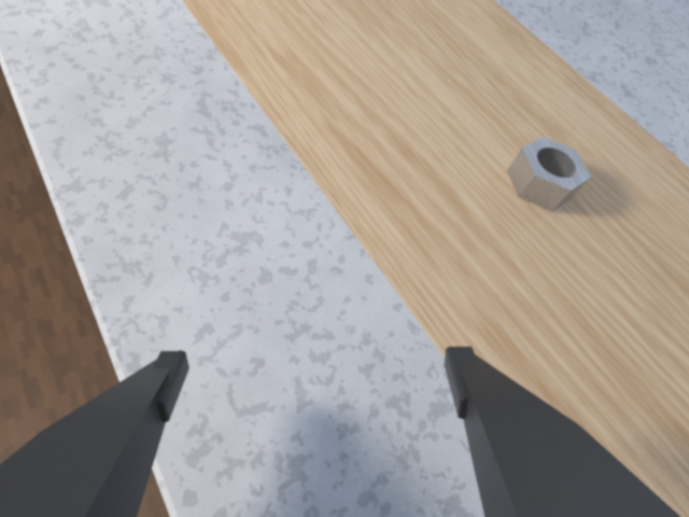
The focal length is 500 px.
Please give distance of the nut @ (x=542, y=182) from the point at (x=522, y=175). Measure in inches.
=> about 0.4 inches
distance from camera to the point at (x=206, y=57)? Measure in inches.
=> about 10.5 inches
Any idea how far the point at (x=669, y=379) is from the point at (x=363, y=290)? Measure in inches.
=> about 5.3 inches
What's the z-distance of the point at (x=624, y=99) from the camera? Measure in inches.
=> about 13.0 inches
If I'm looking through this camera, how far away is the nut @ (x=542, y=182)? Measure in inches.
=> about 9.6 inches
Distance of the point at (x=669, y=379) from the lens? Measure in inches.
=> about 8.4 inches
